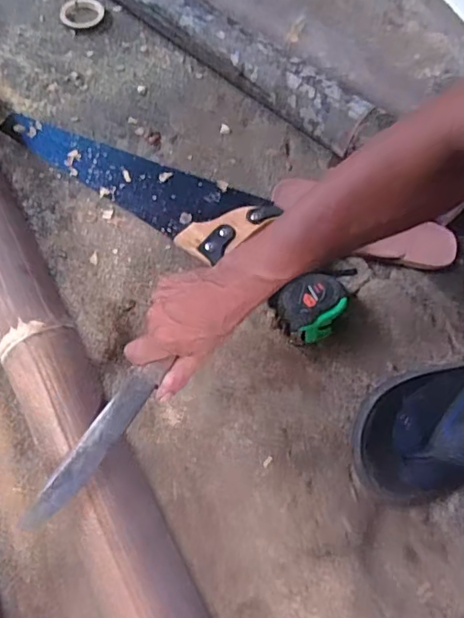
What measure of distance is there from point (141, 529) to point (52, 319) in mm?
222

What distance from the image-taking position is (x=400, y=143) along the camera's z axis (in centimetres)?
38.7

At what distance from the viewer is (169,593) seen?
433 mm

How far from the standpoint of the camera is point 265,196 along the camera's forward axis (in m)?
0.697

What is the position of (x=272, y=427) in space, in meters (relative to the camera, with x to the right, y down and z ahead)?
(0.042, 0.133, 0.577)

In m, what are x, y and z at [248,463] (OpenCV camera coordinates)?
(0.015, 0.170, 0.563)

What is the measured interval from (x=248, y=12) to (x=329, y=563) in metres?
0.707

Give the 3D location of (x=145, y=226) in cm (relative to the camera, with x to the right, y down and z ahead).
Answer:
(-11.6, -10.8, 66.4)

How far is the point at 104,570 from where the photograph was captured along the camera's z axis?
0.431 m

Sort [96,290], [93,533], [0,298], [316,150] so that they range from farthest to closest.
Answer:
[316,150] → [96,290] → [0,298] → [93,533]

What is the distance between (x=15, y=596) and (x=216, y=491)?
0.225 meters

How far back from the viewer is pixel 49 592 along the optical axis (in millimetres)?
486

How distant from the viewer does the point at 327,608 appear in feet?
1.696

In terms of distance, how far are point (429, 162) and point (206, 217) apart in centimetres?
33.2

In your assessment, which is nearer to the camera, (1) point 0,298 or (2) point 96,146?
(1) point 0,298

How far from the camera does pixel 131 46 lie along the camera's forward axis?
2.579 feet

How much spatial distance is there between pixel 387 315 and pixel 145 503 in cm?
35.9

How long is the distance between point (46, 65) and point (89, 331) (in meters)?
0.436

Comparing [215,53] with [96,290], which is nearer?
[96,290]

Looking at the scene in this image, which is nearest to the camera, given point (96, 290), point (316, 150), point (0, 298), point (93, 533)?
point (93, 533)

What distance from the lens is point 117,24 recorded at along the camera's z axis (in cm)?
79.8

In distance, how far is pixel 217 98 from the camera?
2.478ft
